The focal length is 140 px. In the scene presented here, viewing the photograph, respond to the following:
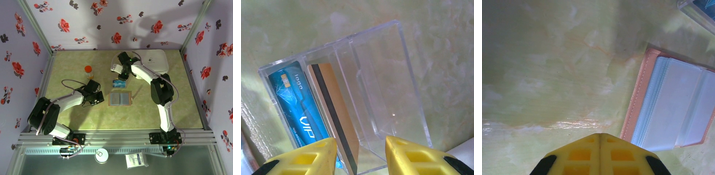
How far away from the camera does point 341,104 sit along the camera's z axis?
0.443 ft

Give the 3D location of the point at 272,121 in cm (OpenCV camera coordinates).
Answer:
(-8.8, 3.5, 14.5)

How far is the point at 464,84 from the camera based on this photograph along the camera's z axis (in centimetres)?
18.3

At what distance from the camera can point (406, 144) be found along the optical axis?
0.252 feet

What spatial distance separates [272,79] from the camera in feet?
0.420

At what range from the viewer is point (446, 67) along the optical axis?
0.576 ft

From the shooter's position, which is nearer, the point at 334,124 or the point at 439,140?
the point at 334,124

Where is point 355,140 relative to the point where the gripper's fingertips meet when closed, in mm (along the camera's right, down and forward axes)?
(-4, 14, 42)

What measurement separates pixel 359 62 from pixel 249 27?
0.110 m

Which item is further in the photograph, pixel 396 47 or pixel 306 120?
pixel 396 47

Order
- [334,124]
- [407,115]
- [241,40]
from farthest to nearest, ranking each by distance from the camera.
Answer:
[407,115] → [241,40] → [334,124]

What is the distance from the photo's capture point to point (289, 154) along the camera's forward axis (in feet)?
0.227

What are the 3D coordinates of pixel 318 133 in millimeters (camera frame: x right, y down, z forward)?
(-33, 38, 117)

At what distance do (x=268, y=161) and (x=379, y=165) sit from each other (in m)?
0.144

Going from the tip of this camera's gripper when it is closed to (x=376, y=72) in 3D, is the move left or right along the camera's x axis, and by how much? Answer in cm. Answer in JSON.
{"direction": "right", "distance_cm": 1.9}

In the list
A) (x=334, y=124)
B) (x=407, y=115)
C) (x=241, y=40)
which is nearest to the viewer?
(x=334, y=124)

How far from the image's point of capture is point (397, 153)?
0.068m

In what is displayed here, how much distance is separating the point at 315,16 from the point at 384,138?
154mm

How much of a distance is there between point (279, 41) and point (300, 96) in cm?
6.6

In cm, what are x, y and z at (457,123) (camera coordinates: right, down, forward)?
(13.3, 4.8, 18.8)

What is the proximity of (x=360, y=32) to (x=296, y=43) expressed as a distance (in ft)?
0.220

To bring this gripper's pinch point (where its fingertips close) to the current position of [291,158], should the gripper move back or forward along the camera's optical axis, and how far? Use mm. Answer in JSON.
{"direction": "back", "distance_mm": 28}

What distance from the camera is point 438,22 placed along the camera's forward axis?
0.546 ft

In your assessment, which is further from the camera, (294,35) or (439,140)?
(439,140)

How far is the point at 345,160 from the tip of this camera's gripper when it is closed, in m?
0.030

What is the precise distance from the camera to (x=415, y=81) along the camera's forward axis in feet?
0.557

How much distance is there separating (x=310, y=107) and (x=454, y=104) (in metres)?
0.180
